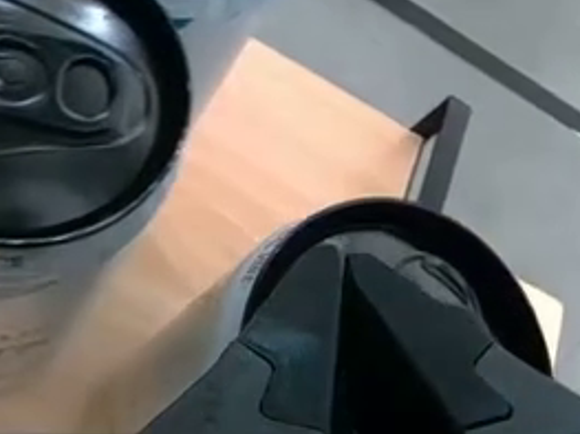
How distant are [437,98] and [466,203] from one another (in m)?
0.264

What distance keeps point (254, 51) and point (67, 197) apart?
221mm

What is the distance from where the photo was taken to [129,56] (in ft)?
0.370

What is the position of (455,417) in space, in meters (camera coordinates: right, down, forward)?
(0.014, 0.017, 0.062)

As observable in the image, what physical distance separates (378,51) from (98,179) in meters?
1.623

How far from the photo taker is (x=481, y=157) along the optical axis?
1.682 m

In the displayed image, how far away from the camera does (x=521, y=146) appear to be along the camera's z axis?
1738 millimetres

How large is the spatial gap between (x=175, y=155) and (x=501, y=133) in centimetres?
171.8

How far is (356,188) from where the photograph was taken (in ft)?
1.016

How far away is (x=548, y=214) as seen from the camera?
67.07 inches

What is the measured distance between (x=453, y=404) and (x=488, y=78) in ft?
5.938

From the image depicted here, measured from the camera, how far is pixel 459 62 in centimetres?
175.1

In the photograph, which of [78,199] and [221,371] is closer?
[221,371]

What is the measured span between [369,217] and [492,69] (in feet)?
5.812

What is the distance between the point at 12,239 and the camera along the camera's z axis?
0.315ft

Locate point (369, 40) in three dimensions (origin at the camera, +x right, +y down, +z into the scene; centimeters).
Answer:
(18.7, -41.6, 166.4)

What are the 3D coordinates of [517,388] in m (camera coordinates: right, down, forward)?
(0.021, 0.016, 0.066)

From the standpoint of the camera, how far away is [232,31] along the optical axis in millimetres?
144

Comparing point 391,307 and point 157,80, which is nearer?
point 391,307

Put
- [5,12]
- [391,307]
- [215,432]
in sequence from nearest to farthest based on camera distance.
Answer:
[215,432], [391,307], [5,12]

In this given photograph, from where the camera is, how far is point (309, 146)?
307 millimetres

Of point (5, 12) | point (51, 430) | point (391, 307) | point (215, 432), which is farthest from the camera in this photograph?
point (51, 430)

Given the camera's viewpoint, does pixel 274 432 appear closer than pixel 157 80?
Yes
